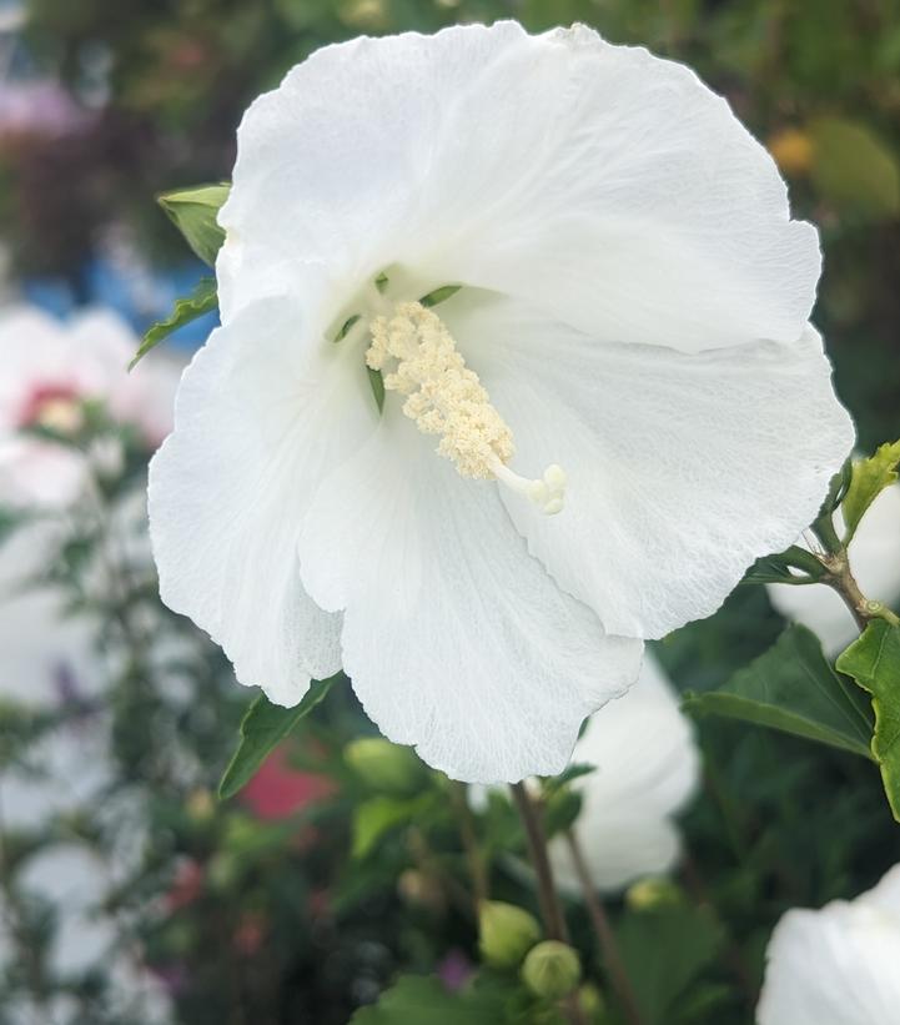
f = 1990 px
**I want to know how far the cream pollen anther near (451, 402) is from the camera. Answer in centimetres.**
29.6 cm

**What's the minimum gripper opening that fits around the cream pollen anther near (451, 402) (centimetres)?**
1.1 cm

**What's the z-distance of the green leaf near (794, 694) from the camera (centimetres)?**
29.9 cm

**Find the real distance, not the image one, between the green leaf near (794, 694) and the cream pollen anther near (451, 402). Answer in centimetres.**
6.8 cm

